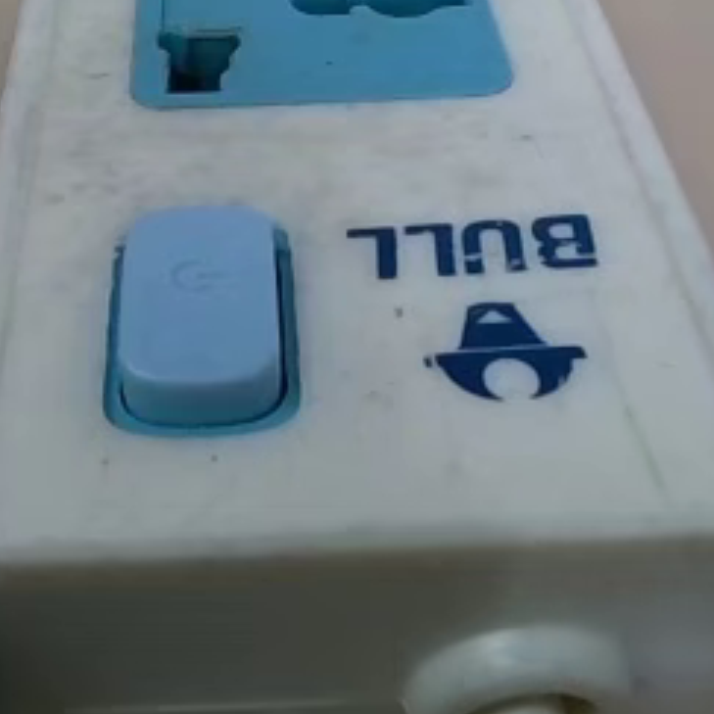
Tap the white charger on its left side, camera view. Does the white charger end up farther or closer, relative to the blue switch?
farther
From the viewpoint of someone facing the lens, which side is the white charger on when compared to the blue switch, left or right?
left
